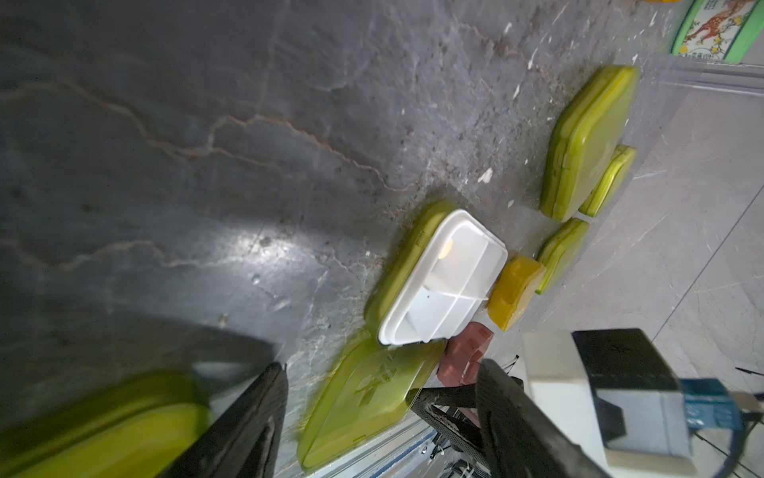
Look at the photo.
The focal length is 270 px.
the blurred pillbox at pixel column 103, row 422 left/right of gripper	left
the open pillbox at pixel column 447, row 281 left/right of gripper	right
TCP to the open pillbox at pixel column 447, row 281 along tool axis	0.038 m
